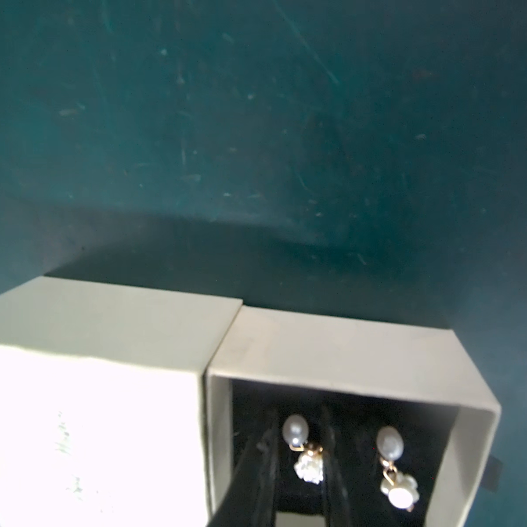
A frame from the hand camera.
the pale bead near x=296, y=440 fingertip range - 0.016 m
